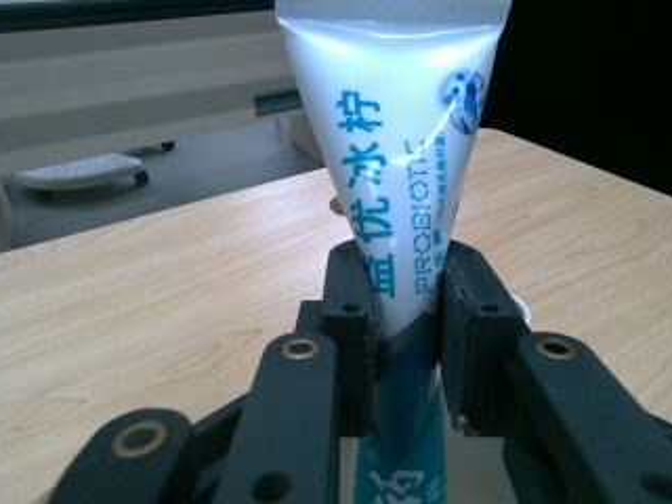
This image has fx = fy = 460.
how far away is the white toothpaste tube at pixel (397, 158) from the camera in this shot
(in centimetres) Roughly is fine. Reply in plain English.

Roughly 8 centimetres from the viewpoint.

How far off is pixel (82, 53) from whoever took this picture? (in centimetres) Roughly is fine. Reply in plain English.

That's 110 centimetres.

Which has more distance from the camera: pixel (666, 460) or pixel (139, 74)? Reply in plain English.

The farther one is pixel (139, 74).

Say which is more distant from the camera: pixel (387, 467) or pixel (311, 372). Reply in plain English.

I think pixel (387, 467).

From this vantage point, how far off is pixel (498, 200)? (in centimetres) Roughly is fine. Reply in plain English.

Close to 40 centimetres.

